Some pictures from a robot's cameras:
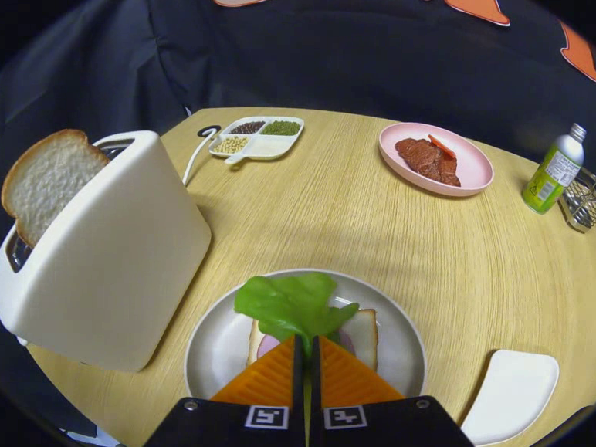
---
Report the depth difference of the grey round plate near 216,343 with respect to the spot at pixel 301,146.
-243 mm
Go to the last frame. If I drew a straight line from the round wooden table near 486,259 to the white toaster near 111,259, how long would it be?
381 mm
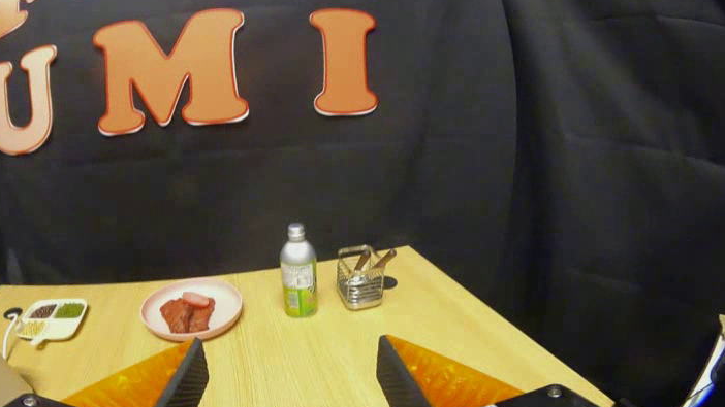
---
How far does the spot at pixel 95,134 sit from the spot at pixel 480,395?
867 mm
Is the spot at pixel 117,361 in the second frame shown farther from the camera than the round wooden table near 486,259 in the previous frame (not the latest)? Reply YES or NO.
YES
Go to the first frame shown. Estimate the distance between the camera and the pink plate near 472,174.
353 mm
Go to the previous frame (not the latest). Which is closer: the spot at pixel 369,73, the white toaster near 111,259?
the white toaster near 111,259
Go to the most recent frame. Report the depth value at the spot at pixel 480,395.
90 mm
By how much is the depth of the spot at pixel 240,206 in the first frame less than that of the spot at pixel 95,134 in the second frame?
266 mm
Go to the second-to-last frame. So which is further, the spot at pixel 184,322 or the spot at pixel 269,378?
the spot at pixel 184,322
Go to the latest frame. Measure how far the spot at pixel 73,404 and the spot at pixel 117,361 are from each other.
476 mm
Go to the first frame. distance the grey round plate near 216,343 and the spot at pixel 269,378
114 mm
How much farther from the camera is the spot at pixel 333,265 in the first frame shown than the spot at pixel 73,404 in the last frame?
204 mm
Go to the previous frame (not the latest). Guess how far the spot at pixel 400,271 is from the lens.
247 mm
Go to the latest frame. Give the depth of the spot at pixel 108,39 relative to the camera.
531 mm
